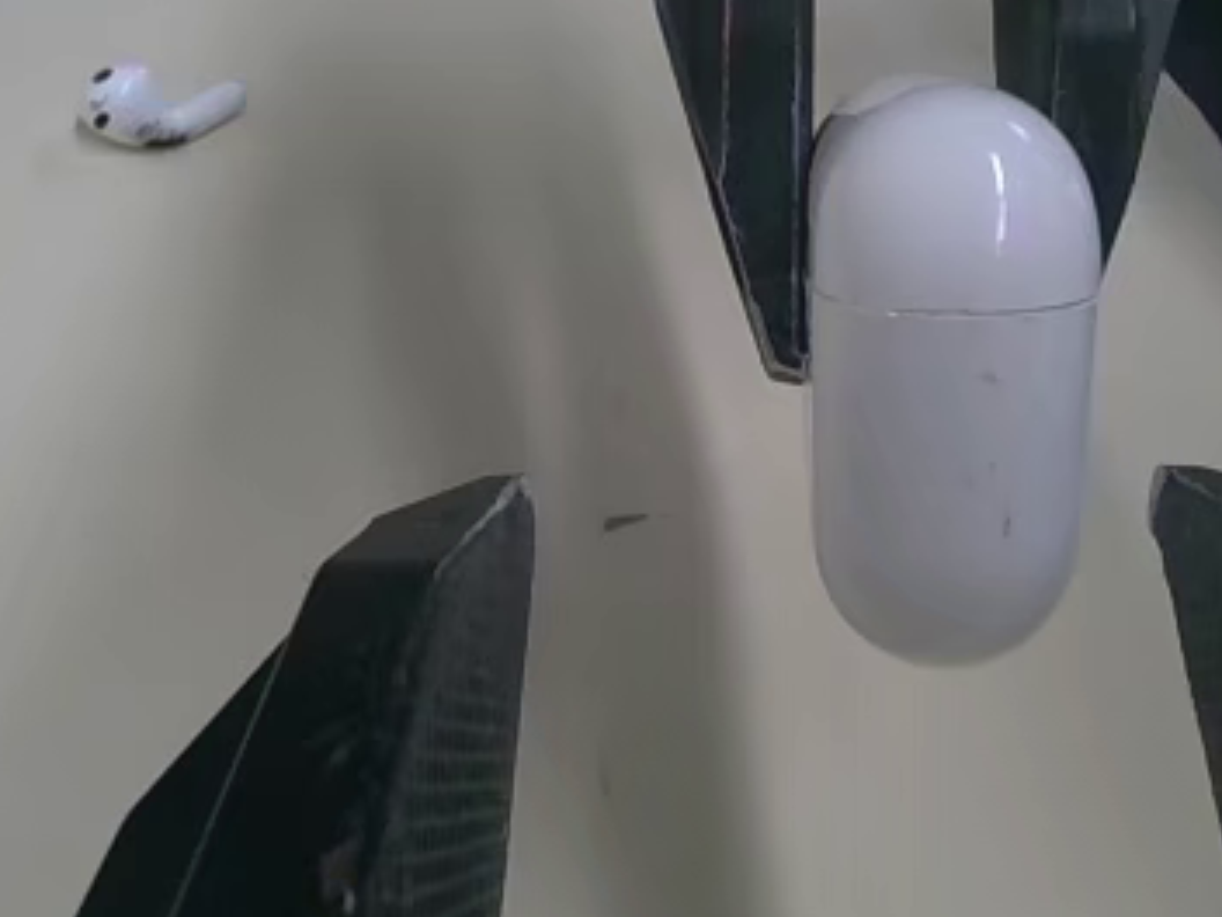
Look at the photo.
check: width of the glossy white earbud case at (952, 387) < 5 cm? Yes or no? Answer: Yes
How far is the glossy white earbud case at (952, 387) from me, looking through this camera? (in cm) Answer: 9.3 cm
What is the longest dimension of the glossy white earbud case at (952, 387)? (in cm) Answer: 4.4 cm
